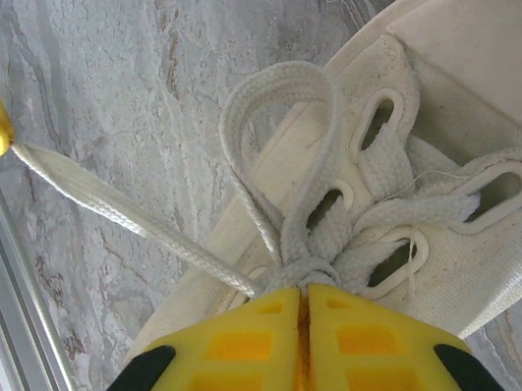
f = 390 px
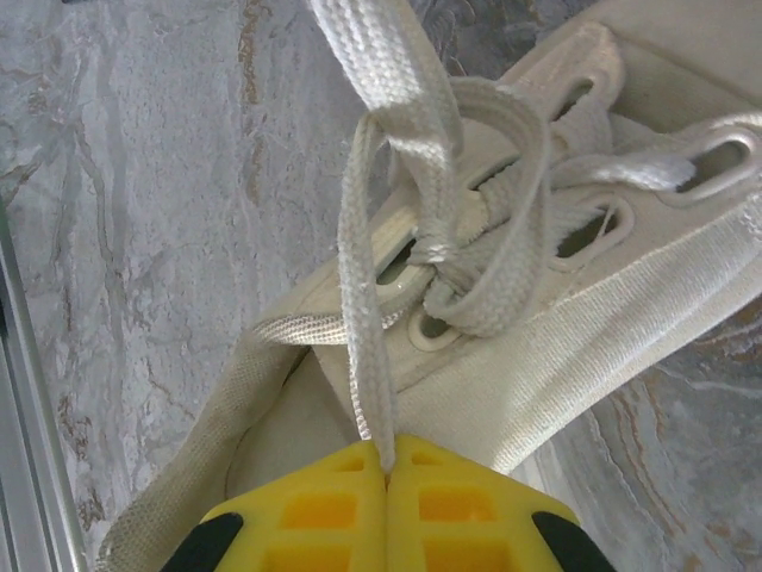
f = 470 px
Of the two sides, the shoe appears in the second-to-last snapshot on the right.
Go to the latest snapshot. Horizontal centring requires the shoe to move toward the left.
